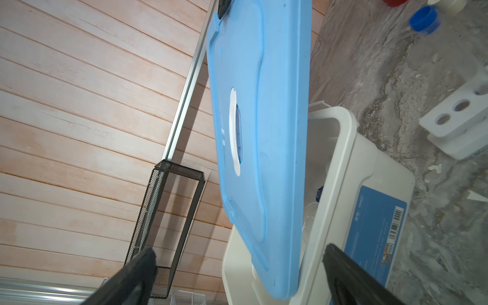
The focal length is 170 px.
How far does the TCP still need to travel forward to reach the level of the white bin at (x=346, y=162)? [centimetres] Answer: ~9.1 centimetres
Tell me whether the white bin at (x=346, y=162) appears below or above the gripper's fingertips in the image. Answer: Above
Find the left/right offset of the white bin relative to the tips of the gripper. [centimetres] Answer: Right: 11.2 centimetres
